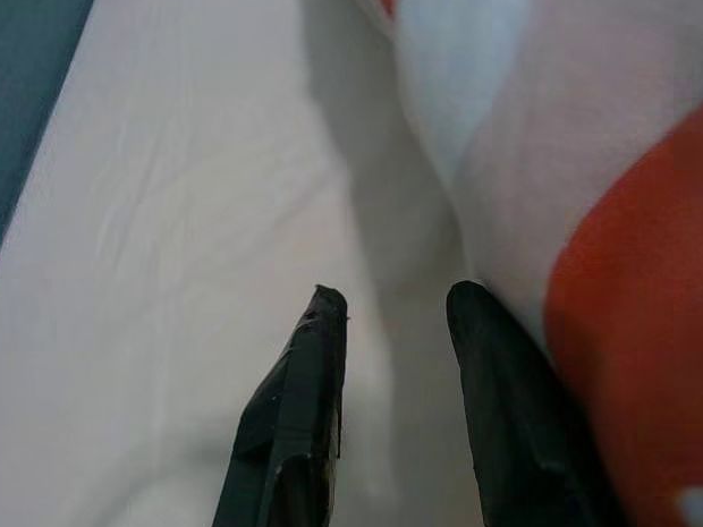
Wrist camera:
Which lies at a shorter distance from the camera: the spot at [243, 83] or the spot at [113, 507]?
the spot at [113, 507]
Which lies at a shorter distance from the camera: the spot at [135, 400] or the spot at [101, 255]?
the spot at [135, 400]
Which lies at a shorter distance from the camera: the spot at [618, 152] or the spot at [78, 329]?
the spot at [618, 152]
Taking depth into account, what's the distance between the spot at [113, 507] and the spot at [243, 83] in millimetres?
238 mm
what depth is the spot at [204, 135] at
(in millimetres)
277 mm
